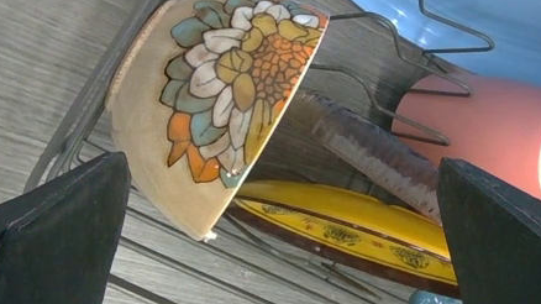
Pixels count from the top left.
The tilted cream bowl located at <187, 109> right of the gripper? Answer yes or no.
no

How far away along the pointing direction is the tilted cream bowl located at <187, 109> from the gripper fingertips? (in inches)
1.4 in

